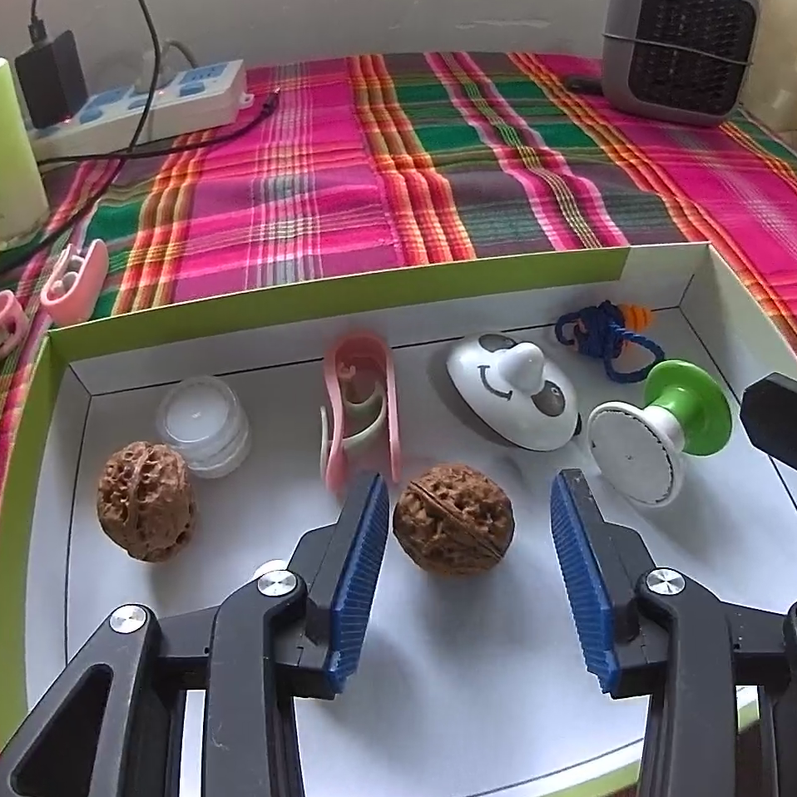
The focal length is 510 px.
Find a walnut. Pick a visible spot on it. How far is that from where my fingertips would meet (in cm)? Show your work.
Where the fingertips would meet: at (467, 487), depth ≈ 13.1 cm
Walnut: at (452, 515), depth ≈ 11.6 cm
Forward = object depth - fingertip depth = 11.6 - 13.1 = -1.5 cm
Right of the fingertips ≈ -0.4 cm
Down from the fingertips ≈ 0.3 cm
Straight-line distance = √(forward² + right² + down²) = √((-1.5)² + (-0.4)² + 0.3²) = 1.6 cm
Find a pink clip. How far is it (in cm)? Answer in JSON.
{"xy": [77, 274], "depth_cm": 17.1}
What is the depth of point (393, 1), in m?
0.42
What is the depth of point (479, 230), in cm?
22.7
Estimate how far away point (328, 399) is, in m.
0.14
